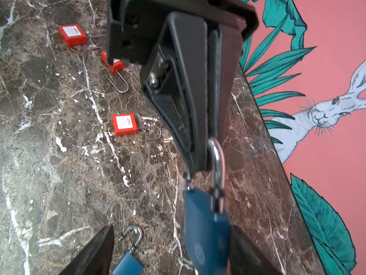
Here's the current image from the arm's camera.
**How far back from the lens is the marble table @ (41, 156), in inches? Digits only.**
10.2

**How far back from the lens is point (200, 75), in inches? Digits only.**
3.6

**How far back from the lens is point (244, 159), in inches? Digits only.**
18.1

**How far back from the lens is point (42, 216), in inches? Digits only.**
9.1

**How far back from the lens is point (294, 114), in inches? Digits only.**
20.4

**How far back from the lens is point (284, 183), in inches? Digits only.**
19.3

